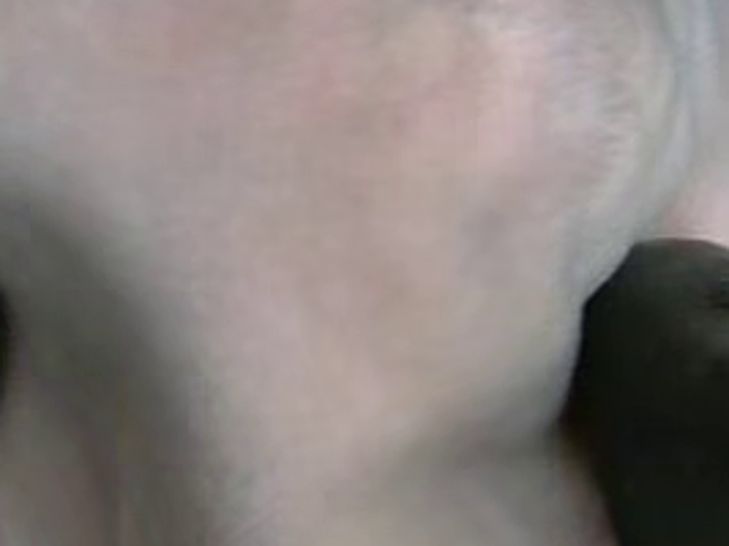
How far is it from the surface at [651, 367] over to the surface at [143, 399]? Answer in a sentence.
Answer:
Measured point to point, the surface at [651, 367] and the surface at [143, 399] are 3.6 centimetres apart.
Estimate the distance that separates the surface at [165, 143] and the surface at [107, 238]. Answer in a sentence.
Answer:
Measured point to point, the surface at [165, 143] and the surface at [107, 238] are 0.8 centimetres apart.
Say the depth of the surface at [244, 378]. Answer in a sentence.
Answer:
Along the camera's viewing axis, the surface at [244, 378] is 7.4 centimetres out.
